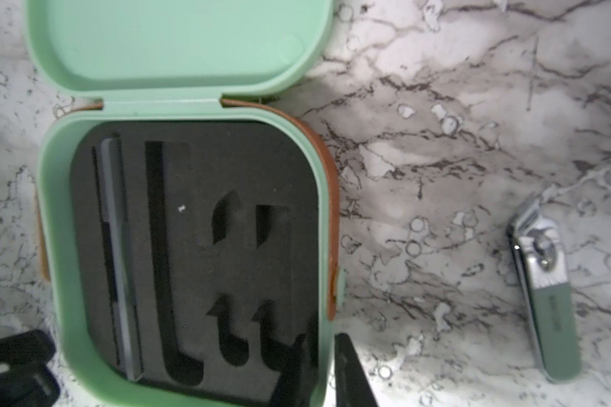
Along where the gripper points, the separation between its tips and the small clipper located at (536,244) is 5mm.
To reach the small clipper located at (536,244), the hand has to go right.
